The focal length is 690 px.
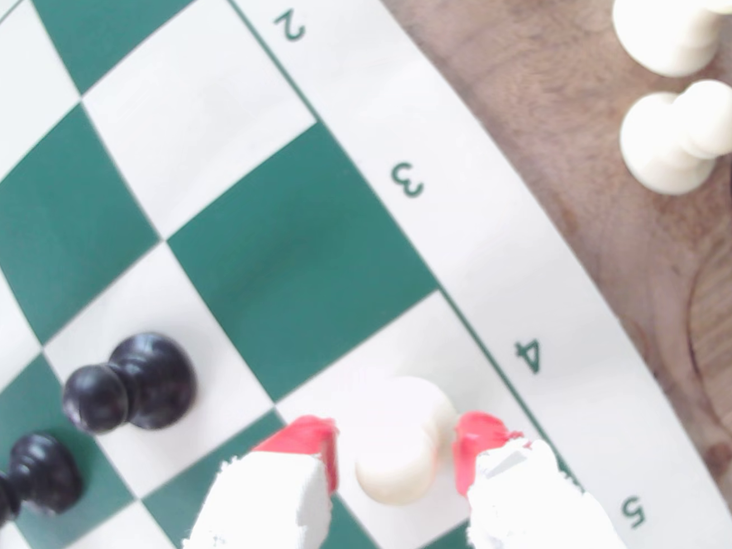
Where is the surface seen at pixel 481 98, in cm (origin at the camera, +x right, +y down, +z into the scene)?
(2.1, -3.2, 12.1)

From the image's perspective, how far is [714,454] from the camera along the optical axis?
114mm

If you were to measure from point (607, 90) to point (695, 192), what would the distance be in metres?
0.025

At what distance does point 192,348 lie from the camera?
126 mm

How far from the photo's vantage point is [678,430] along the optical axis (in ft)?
0.374

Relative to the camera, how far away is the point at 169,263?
0.126 meters

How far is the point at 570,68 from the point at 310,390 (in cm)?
7.6

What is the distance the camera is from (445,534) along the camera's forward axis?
0.120m

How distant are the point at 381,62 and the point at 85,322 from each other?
77 millimetres

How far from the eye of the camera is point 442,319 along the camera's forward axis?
4.72 inches

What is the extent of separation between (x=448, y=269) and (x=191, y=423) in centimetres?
5.6

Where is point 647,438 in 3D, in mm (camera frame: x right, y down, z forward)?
(51, 30, 115)

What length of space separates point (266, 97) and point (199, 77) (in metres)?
0.015

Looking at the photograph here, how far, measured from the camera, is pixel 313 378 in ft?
0.403

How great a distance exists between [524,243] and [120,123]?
0.082 metres

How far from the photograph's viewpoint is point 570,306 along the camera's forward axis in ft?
0.383

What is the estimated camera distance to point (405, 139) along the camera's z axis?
0.396 feet

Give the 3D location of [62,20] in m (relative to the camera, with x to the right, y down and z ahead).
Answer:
(-0.069, -0.058, 0.130)
